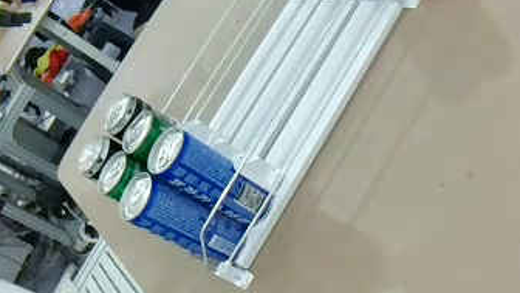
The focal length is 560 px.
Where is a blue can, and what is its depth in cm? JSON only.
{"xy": [184, 163], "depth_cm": 53.1}
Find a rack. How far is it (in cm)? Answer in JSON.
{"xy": [294, 44], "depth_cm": 72.7}
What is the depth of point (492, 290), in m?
0.396
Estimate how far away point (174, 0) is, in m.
1.136
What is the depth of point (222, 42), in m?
0.889
